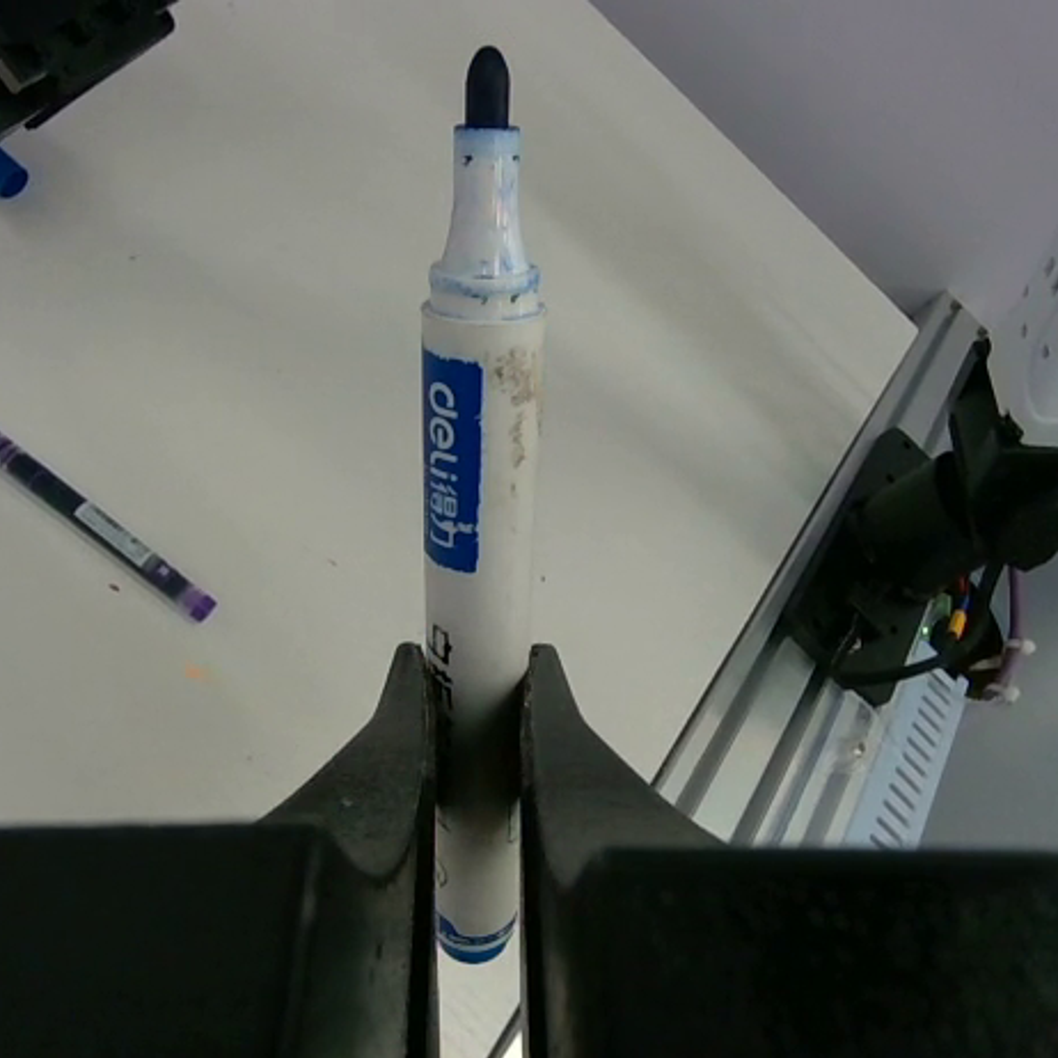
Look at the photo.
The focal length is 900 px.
(1) Tell me the width of the pen at (482, 314) in the real world. Report lengths in mm.
Solution: Around 13 millimetres across.
(2) What's the camera depth reading for the pen at (482, 314)? Report lengths in mm.
Solution: Estimated at 97 millimetres.
